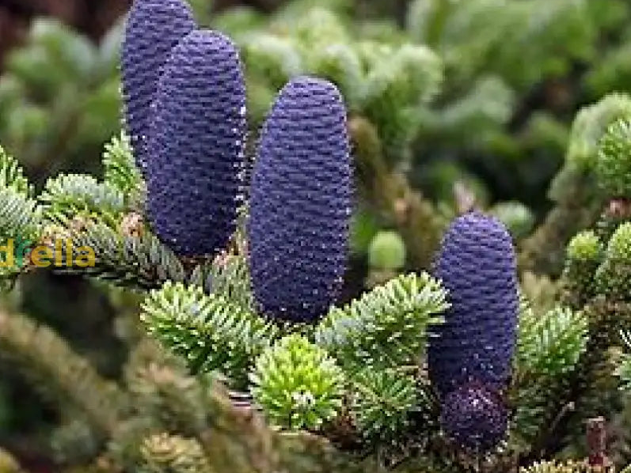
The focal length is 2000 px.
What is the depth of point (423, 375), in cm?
64.1
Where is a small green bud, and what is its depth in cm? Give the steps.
Pixel: (297, 384)
Edge pixels: (264, 352), (332, 418)
Apparent span = √((332 − 264)² + (418 − 352)²) = 95 px
Real span ≈ 2.8 cm
Depth = focal length × real span / apparent span = 2000 × 2.8 / 95 = 58.9 cm
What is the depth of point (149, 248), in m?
0.637
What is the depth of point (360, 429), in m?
0.630
